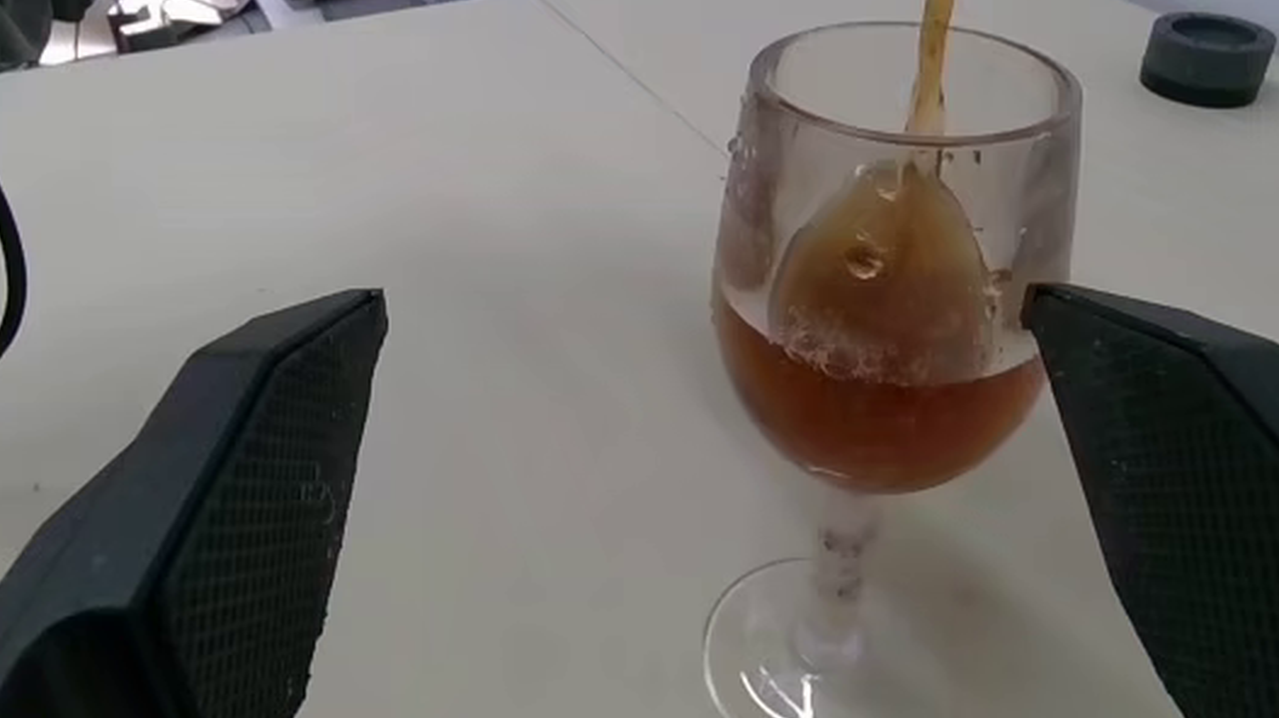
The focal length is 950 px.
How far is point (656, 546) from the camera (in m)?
0.275
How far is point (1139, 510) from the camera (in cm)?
8.2
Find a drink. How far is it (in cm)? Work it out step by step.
Pixel: (882, 401)
Edges: (733, 387), (1008, 437)
Apparent size = sqrt((1008 - 733)^2 + (437 - 387)^2) = 280 px
Actual size: about 5.4 cm
Depth = focal length * actual size / apparent size = 950 * 5.4 / 280 = 18.3 cm
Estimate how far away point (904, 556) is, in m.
0.273
